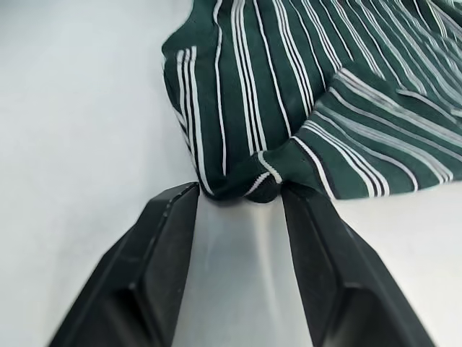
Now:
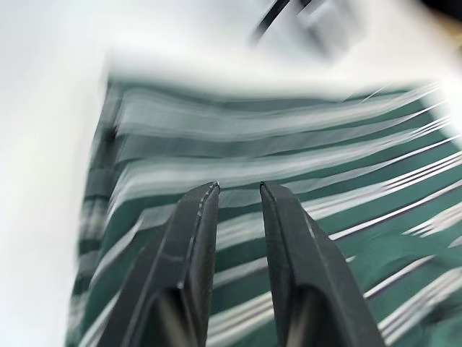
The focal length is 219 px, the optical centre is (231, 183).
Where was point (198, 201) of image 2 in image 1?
on the gripper
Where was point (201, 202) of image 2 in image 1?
on the gripper
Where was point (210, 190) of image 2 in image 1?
on the gripper
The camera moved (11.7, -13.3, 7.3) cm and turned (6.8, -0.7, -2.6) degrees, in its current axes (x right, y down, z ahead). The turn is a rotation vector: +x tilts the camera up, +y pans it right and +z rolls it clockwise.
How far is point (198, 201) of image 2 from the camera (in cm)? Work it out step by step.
Match in image 1: it moves with the camera, so can't triangulate
Depth by eye ≈ 7.3 cm
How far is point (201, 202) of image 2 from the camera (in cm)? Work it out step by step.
Match in image 1: it moves with the camera, so can't triangulate
Depth by eye ≈ 7.2 cm
